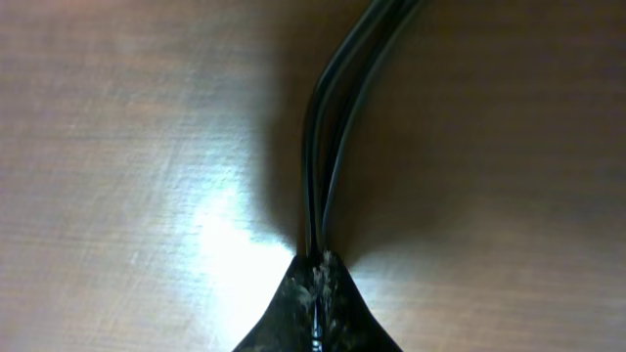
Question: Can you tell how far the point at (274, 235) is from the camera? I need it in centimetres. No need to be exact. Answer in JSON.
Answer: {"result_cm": 10}

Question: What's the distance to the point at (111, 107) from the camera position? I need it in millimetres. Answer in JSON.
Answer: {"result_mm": 84}

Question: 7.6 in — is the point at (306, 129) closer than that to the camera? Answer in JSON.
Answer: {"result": true}

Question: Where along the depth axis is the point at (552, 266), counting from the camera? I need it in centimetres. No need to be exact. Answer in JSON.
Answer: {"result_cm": 9}

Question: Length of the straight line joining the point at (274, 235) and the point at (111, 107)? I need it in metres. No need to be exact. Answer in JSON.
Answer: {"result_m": 0.06}

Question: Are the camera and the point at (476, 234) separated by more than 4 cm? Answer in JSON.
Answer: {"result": true}

